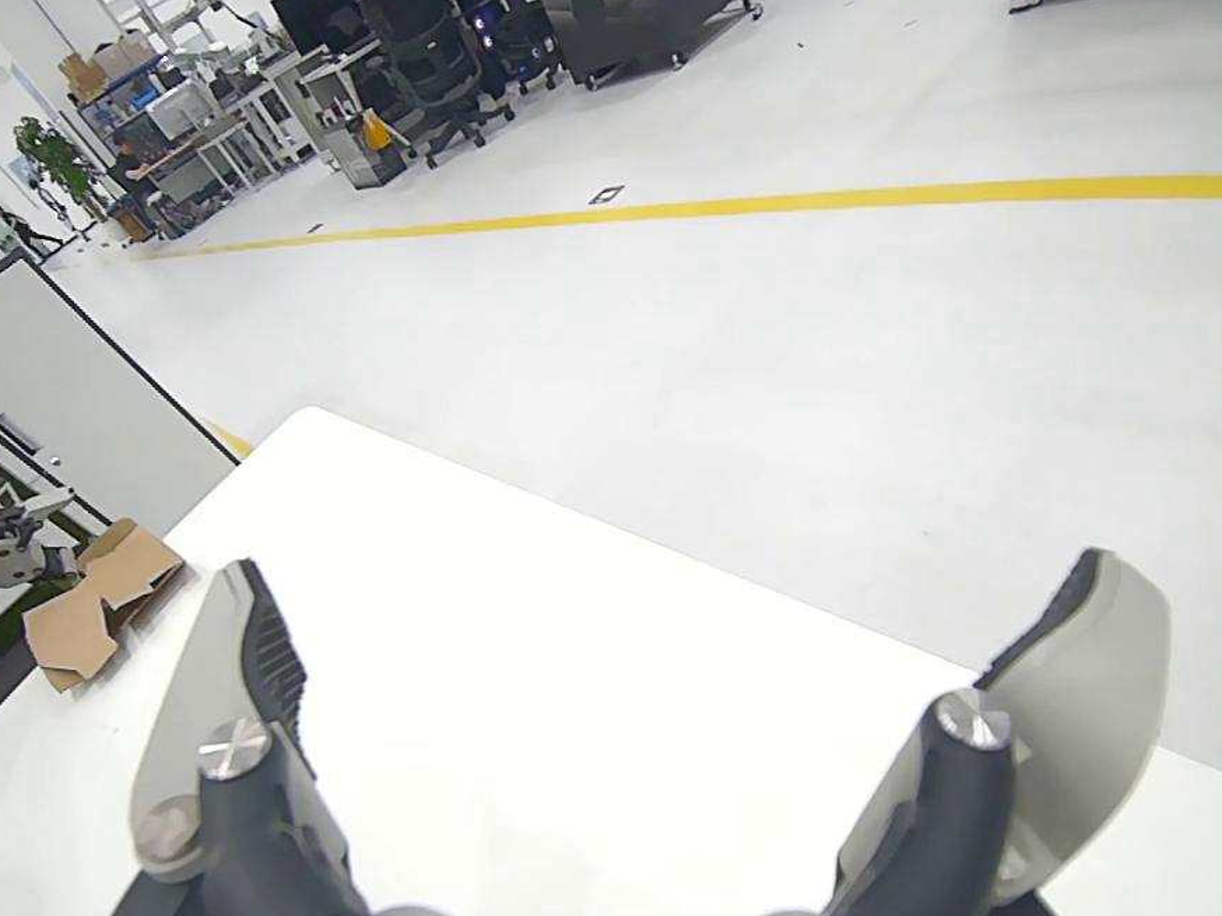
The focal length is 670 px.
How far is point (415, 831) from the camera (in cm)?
35.9
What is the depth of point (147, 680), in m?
0.551
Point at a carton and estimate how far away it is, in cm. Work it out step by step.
Pixel: (101, 602)
Endpoints: (41, 669), (157, 538)
Size in pixels = √((157 − 41)² + (669 − 538)²) = 175 px
Actual size ≈ 14.8 cm
Depth = focal length × actual size ÷ size in pixels = 670 × 14.8 ÷ 175 = 56.7 cm
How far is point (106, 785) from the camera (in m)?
0.491
